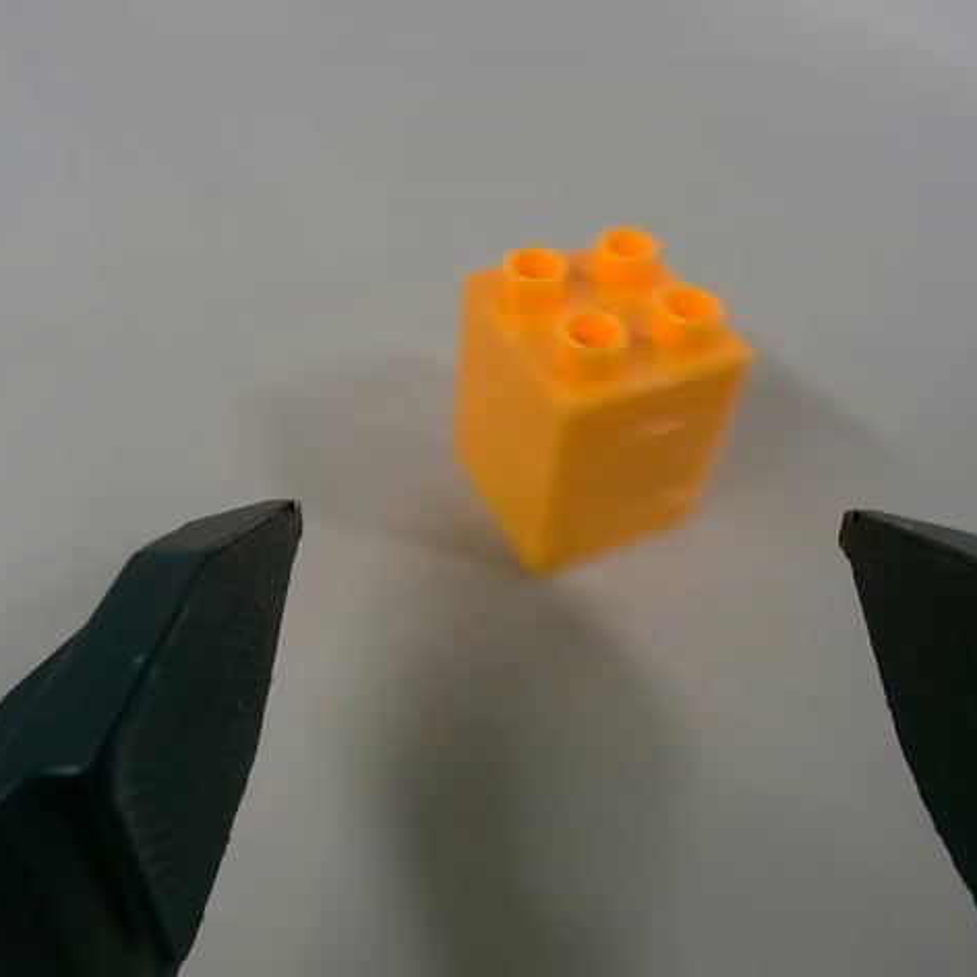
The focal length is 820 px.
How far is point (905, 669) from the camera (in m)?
0.086
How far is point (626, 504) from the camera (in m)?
0.130
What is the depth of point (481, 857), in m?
0.100
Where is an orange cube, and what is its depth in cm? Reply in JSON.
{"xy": [605, 367], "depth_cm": 11.3}
